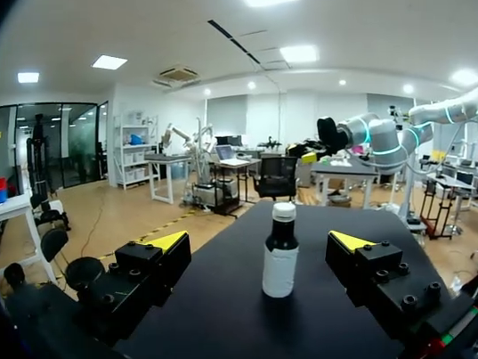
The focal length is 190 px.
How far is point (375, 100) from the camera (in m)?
3.791
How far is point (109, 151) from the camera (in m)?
3.669
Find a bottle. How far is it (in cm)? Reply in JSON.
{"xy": [280, 245], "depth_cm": 29.8}
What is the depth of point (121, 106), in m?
3.645
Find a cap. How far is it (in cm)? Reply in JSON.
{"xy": [285, 209], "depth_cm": 29.9}
